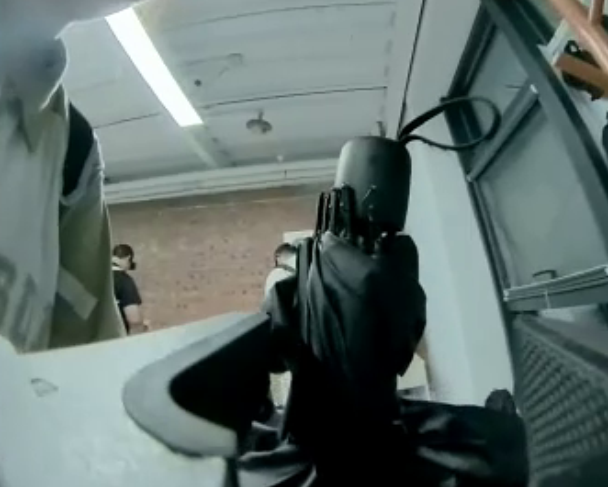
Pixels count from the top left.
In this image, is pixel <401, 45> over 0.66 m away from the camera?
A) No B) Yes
B

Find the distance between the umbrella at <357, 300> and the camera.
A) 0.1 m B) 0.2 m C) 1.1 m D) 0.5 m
A

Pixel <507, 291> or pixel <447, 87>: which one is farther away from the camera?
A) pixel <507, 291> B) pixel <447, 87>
B

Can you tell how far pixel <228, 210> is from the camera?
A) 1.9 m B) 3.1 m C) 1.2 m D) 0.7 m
B

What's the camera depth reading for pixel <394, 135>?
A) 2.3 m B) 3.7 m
A

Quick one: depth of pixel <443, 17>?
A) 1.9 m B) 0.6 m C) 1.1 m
C

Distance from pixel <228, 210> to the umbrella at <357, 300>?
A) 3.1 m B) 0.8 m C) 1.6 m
A

